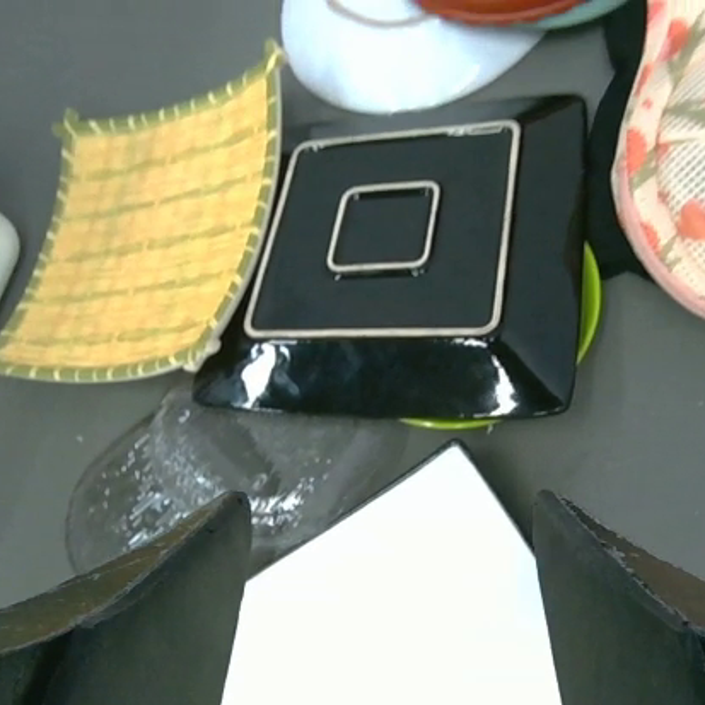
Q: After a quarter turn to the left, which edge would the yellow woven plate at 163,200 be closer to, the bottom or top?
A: bottom
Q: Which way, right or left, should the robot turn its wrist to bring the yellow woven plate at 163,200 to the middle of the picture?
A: left
